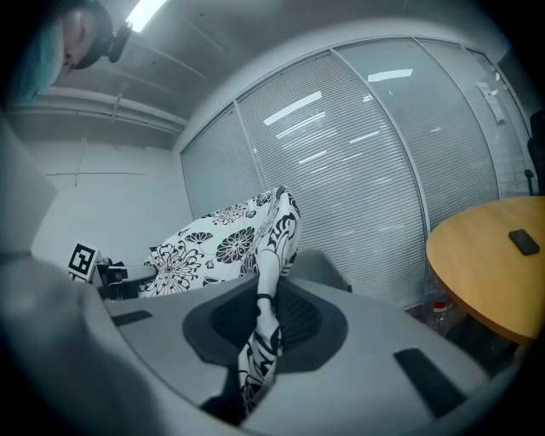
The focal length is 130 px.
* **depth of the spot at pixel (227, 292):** 2.6in
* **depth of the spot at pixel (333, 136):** 15.7in
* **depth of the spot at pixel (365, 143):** 14.5in
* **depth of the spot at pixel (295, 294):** 2.8in
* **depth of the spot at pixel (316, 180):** 18.5in
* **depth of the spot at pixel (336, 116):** 14.6in
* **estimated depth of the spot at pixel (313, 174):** 18.5in
